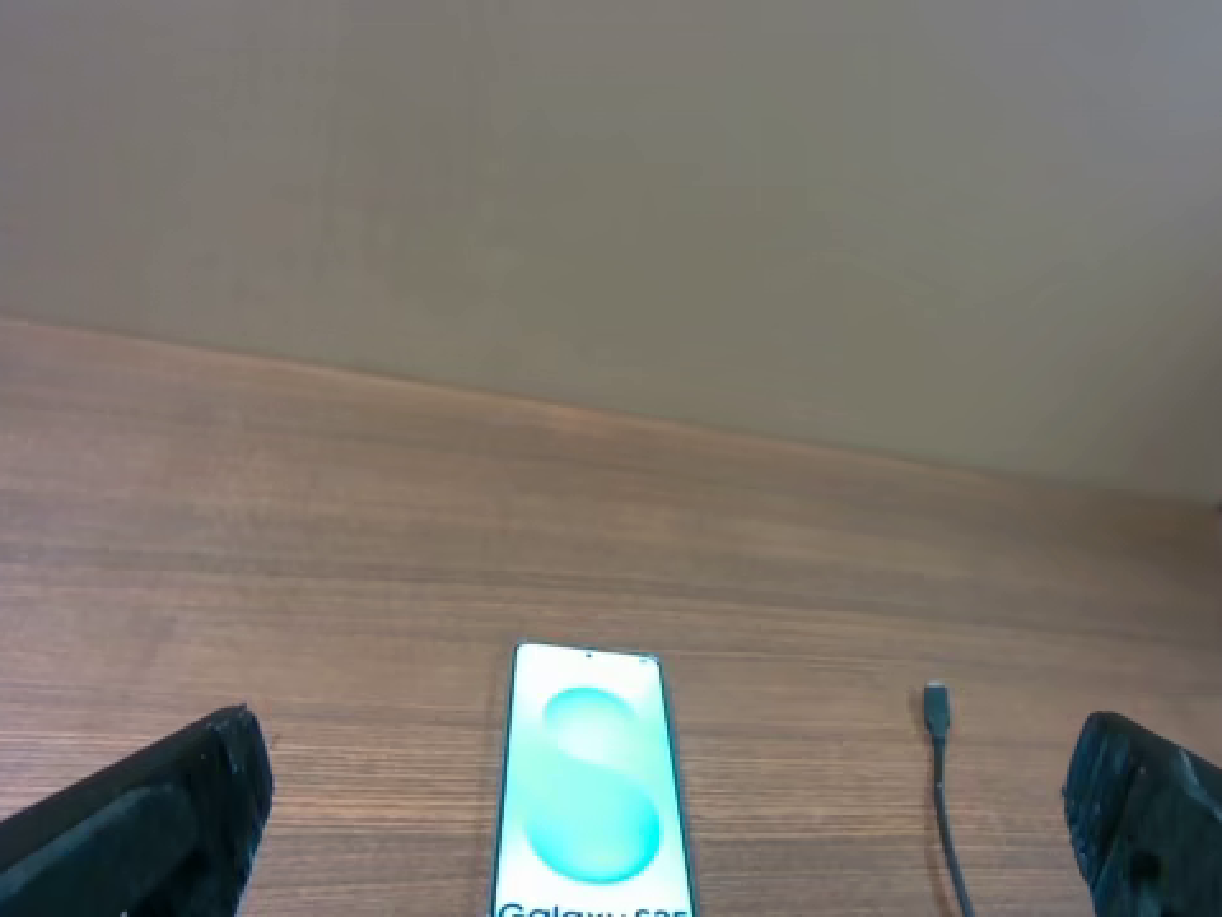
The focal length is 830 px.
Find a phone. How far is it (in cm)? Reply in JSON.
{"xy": [591, 852], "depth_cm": 28.8}
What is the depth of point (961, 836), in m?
0.352
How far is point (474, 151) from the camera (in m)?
0.538
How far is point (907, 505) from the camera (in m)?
0.637
